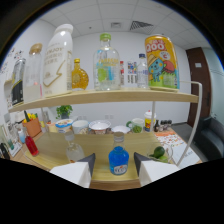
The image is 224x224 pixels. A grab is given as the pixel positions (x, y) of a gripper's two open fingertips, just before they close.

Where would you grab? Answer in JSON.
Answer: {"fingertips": [[106, 153], [131, 144]]}

